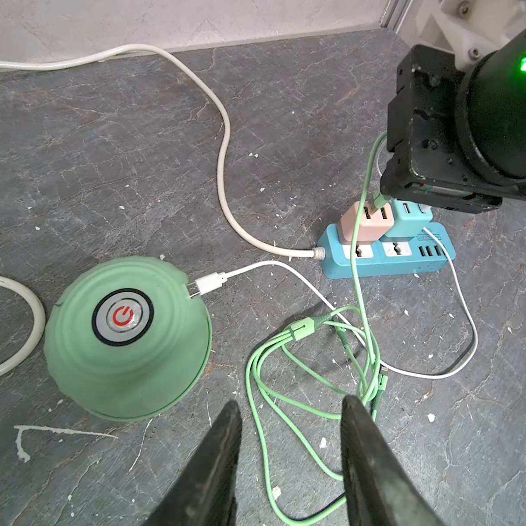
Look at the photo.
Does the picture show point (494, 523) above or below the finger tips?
below
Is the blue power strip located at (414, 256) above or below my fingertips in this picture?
above
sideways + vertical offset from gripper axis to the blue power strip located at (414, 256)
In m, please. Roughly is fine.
0.14 m to the right, then 0.07 m down
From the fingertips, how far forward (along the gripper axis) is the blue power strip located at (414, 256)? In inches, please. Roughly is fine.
9 in
